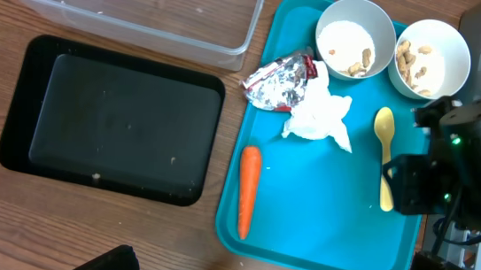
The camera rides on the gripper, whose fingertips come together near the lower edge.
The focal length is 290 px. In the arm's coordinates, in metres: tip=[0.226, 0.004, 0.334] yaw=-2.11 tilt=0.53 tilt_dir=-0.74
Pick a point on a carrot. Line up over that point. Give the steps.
Carrot: at (251, 159)
Going straight down, the gripper lands at: (248, 196)
Gap right in the picture ≈ 0.004 m
Gap up in the picture ≈ 0.052 m
Picture right, in the arm's axes = (cos(yaw), sin(yaw)) = (cos(-2.11), sin(-2.11)) = (-0.513, -0.858)
Picture up, in the arm's axes = (-sin(yaw), cos(yaw)) = (0.858, -0.513)
Move = gap right × picture right + gap up × picture up = 0.004 × (-0.513, -0.858) + 0.052 × (0.858, -0.513) = (0.043, -0.030) m
New position = tip + move = (0.226, 0.004) + (0.043, -0.030) = (0.269, -0.026) m
Length of the move = √(0.043² + (-0.030)²) = 0.052 m
Lined up before moving (within 0.02 m)? 0.052 ≥ 0.02, so no
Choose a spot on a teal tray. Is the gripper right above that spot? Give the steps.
Teal tray: at (323, 233)
Going straight down, the gripper lands at: (248, 196)
Gap right in the picture ≈ 0.116 m
Gap up in the picture ≈ -0.056 m
Picture right, in the arm's axes = (cos(yaw), sin(yaw)) = (cos(-2.11), sin(-2.11)) = (-0.513, -0.858)
Picture up, in the arm's axes = (-sin(yaw), cos(yaw)) = (0.858, -0.513)
Move = gap right × picture right + gap up × picture up = 0.116 × (-0.513, -0.858) + (-0.056) × (0.858, -0.513) = (-0.108, -0.071) m
New position = tip + move = (0.226, 0.004) + (-0.108, -0.071) = (0.118, -0.067) m
Length of the move = √((-0.108)² + (-0.071)²) = 0.129 m
Lined up (within 0.02 m)? 0.129 ≥ 0.02, so no
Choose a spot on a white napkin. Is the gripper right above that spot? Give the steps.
White napkin: at (315, 123)
Going straight down, the gripper lands at: (248, 196)
Gap right in the picture ≈ 0.095 m
Gap up in the picture ≈ 0.106 m
Picture right, in the arm's axes = (cos(yaw), sin(yaw)) = (cos(-2.11), sin(-2.11)) = (-0.513, -0.858)
Picture up, in the arm's axes = (-sin(yaw), cos(yaw)) = (0.858, -0.513)
Move = gap right × picture right + gap up × picture up = 0.095 × (-0.513, -0.858) + 0.106 × (0.858, -0.513) = (0.042, -0.136) m
New position = tip + move = (0.226, 0.004) + (0.042, -0.136) = (0.268, -0.132) m
Length of the move = √(0.042² + (-0.136)²) = 0.142 m
Lined up (within 0.02 m)? 0.142 ≥ 0.02, so no
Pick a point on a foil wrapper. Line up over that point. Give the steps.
Foil wrapper: at (275, 87)
Going straight down, the gripper lands at: (248, 196)
Gap right in the picture ≈ 0.036 m
Gap up in the picture ≈ 0.158 m
Picture right, in the arm's axes = (cos(yaw), sin(yaw)) = (cos(-2.11), sin(-2.11)) = (-0.513, -0.858)
Picture up, in the arm's axes = (-sin(yaw), cos(yaw)) = (0.858, -0.513)
Move = gap right × picture right + gap up × picture up = 0.036 × (-0.513, -0.858) + 0.158 × (0.858, -0.513) = (0.117, -0.112) m
New position = tip + move = (0.226, 0.004) + (0.117, -0.112) = (0.343, -0.108) m
Length of the move = √(0.117² + (-0.112)²) = 0.162 m
Lined up before moving (within 0.02 m)? 0.162 ≥ 0.02, so no
